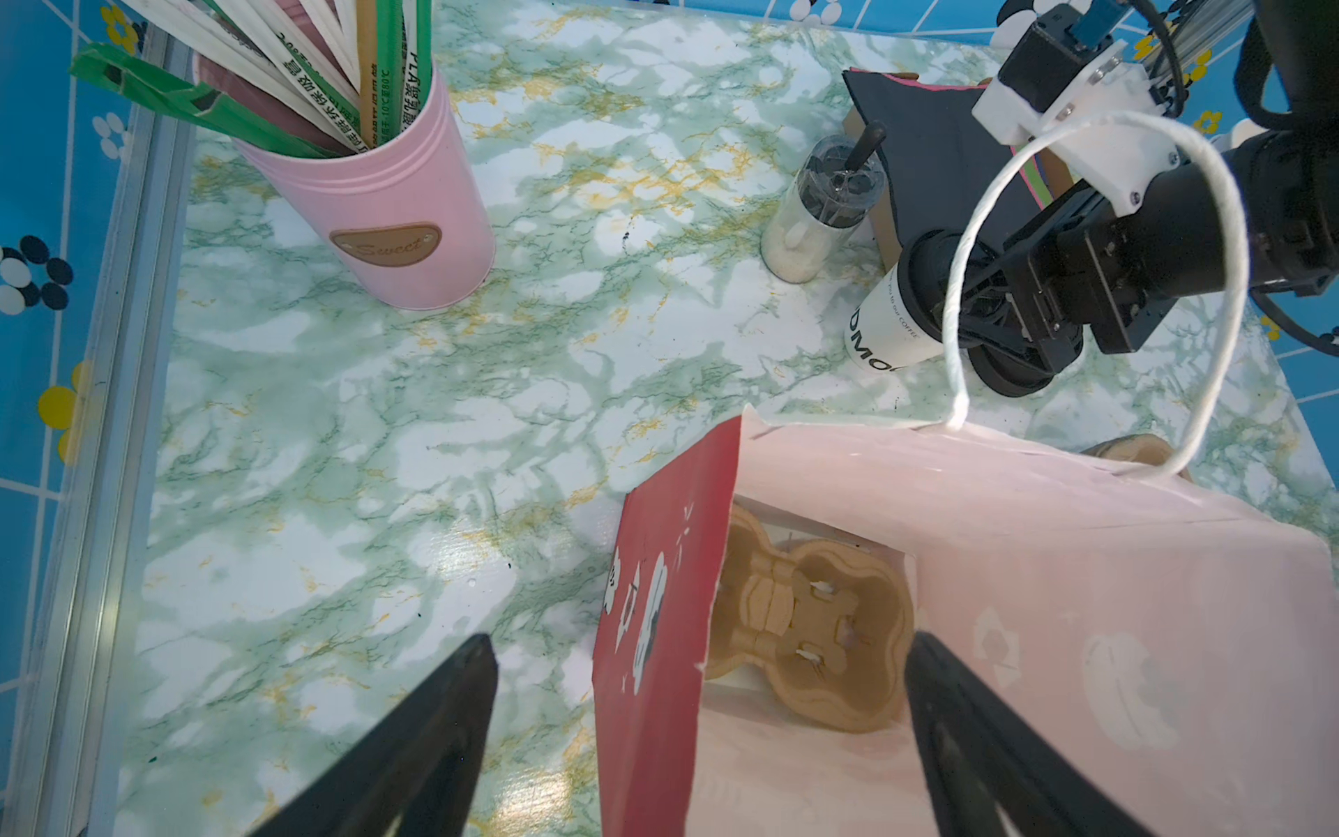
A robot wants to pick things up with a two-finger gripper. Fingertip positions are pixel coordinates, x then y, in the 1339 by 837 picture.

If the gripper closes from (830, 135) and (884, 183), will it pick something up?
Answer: Yes

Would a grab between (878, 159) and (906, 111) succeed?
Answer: No

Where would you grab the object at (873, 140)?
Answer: [[835, 128], [889, 179]]

